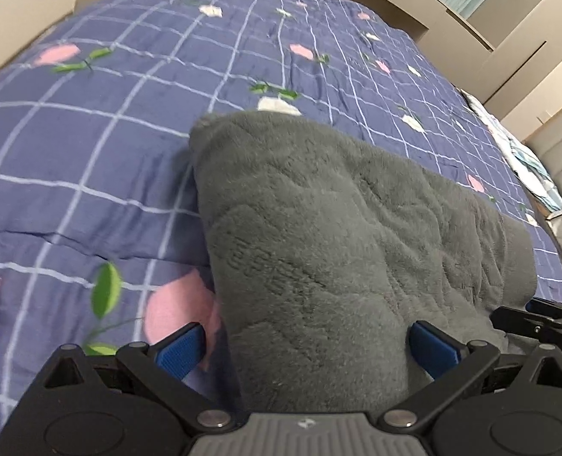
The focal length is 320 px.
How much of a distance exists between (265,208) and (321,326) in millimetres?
53

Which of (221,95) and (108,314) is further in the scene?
(221,95)

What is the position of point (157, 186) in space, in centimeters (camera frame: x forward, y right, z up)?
(19.4, -8.0, 2.8)

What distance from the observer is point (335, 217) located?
13.4 cm

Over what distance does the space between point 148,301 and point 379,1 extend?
1.92 m

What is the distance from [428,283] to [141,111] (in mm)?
234

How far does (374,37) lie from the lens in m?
0.79

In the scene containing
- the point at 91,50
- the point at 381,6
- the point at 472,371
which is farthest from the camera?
the point at 381,6

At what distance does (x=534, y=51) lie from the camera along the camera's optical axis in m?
1.37

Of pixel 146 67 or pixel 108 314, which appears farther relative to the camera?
pixel 146 67

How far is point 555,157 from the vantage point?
127.1 cm

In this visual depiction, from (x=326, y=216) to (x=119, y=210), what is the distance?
12.3 centimetres

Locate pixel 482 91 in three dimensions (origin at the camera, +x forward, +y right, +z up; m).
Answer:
(1.726, 1.357, 0.982)

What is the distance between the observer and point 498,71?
5.174 feet

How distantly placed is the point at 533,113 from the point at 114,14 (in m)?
2.48

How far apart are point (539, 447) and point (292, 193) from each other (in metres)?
0.12

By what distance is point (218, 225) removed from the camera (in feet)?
0.45

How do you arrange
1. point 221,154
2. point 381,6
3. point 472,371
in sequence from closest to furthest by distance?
point 472,371 → point 221,154 → point 381,6

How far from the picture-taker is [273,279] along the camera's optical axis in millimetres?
120

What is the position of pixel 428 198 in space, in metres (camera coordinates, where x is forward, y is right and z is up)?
(0.172, 0.086, 0.018)

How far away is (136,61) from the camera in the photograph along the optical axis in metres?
0.26

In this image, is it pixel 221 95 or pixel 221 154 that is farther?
pixel 221 95

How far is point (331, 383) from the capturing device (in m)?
0.10
